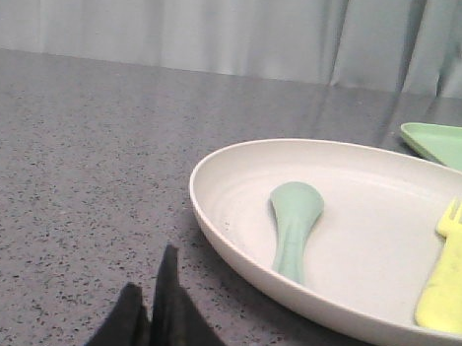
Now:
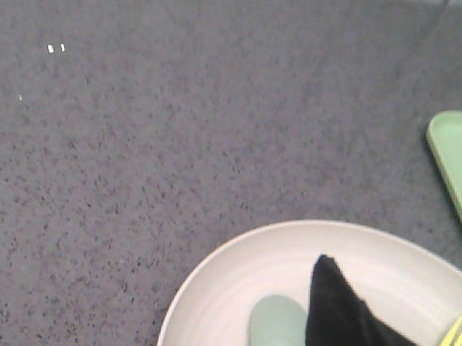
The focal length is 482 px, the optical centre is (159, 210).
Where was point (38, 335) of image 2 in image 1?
[85, 198]
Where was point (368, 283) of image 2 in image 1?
[369, 184]
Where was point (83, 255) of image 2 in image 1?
[121, 169]
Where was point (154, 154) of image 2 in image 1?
[176, 134]
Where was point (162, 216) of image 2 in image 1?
[186, 157]
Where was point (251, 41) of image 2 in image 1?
[249, 100]
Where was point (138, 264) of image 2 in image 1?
[168, 175]
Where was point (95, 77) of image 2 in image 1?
[126, 104]
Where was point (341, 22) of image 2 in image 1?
[319, 98]
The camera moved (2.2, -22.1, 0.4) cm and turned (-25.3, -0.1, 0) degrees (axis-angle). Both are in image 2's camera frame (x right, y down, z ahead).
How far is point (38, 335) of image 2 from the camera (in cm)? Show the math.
In image 1: (85, 198)
Lens distortion: small
Without the rotation = (85, 198) rotated by (25.3, 0.1, 0) degrees = (77, -33)
Parallax in y = -33 - 335 = -368 px
Pixels from centre = -33 - 210 = -243 px
Depth = (focal length * move down - pixels from centre * move ahead) / parallax = (482 * (-22.1) - (-243) * 0.4) / (-368) = (-10652.2 - (-97.2)) / (-368) = -10555 / (-368) = 28.7 cm
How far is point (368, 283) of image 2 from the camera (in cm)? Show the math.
In image 1: (369, 184)
Lens distortion: small
Without the rotation = (369, 184) rotated by (25.3, 0.1, 0) degrees = (398, -51)
Parallax in y = -51 - 283 = -334 px
Pixels from centre = -51 - 210 = -261 px
Depth = (focal length * move down - pixels from centre * move ahead) / parallax = (482 * (-22.1) - (-261) * 0.4) / (-334) = (-10652.2 - (-104.4)) / (-334) = -10547.8 / (-334) = 31.6 cm
